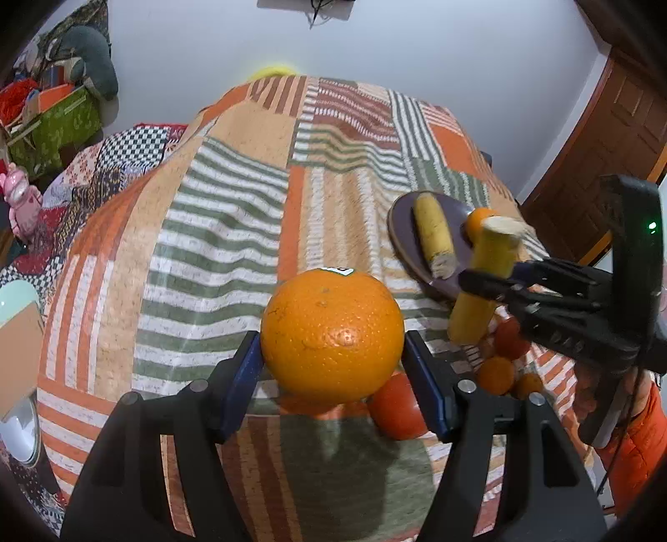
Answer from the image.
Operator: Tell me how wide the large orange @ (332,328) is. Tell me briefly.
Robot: 0.06 metres, roughly.
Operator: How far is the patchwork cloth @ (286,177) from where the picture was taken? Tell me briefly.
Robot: Roughly 0.31 metres.
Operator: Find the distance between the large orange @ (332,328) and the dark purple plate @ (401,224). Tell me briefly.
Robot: Looks like 0.23 metres.
